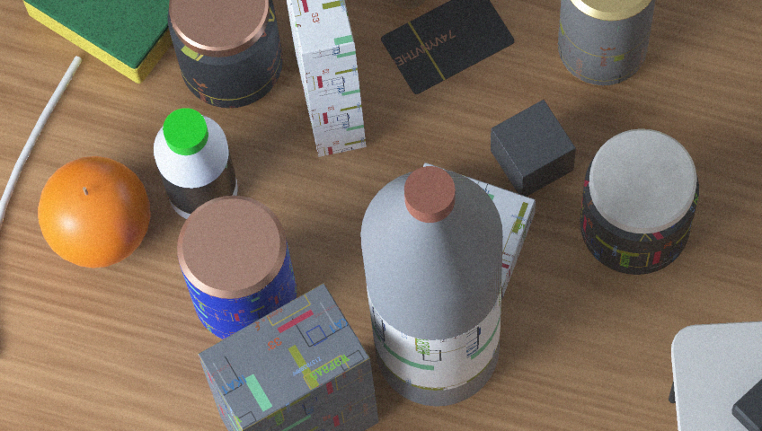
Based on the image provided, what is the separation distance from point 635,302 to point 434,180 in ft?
1.120

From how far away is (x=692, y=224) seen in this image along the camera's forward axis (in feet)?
5.745

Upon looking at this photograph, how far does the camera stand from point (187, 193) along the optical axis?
1.711m

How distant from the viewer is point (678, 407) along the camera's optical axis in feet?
5.150

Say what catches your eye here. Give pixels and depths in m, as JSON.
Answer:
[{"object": "bottle", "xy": [434, 285], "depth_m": 1.483}, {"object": "can", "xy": [234, 263], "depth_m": 1.637}]

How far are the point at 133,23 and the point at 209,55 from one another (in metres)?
0.102

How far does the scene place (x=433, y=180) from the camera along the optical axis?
56.56 inches

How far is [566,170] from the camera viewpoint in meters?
1.759

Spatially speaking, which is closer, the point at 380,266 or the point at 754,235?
the point at 380,266

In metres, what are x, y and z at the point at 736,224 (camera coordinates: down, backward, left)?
(0.006, -1.750, -0.255)

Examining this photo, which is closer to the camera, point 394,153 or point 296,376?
point 296,376

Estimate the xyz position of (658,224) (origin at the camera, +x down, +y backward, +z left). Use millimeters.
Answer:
(6, -1651, -188)

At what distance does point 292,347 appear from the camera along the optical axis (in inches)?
61.68

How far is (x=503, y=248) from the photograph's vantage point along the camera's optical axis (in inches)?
67.69

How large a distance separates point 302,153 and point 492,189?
0.482 feet

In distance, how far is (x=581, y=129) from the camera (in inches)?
70.06

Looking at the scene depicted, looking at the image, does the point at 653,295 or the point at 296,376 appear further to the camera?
the point at 653,295

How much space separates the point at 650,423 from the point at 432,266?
0.299 metres
